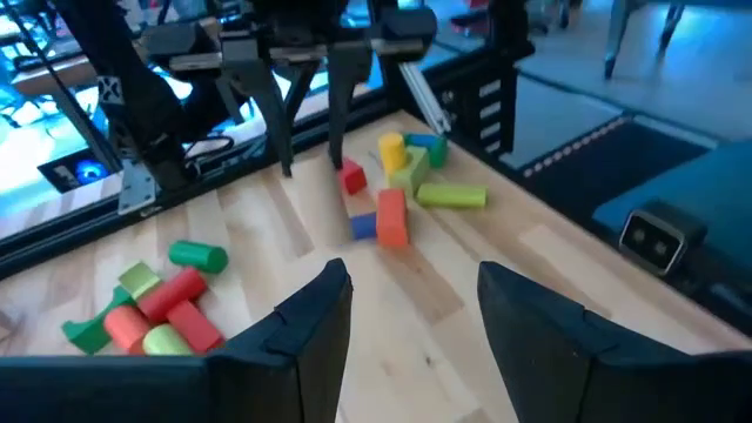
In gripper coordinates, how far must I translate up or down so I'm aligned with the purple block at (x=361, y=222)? Move 9 cm down.
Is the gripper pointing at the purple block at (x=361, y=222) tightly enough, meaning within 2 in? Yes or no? no
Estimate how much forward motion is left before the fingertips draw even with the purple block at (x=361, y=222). Still 29 cm.
